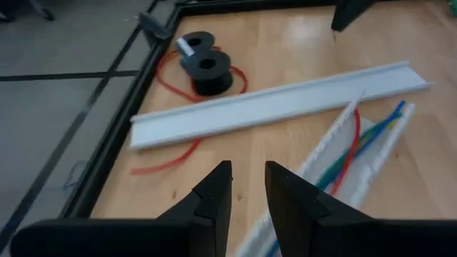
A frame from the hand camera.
**Question:** In standard image coordinates, is the x value of the white slotted duct greater than half the image width?
**Answer:** yes

**Question:** A person stands in front of the camera, facing it. Which of their hands, right or left, is farther from the white slotted duct?
**Answer:** right

**Question:** In top-left-origin pixel coordinates, is the y of the white lid strip minus the y of the white slotted duct positive or negative?
**Answer:** negative

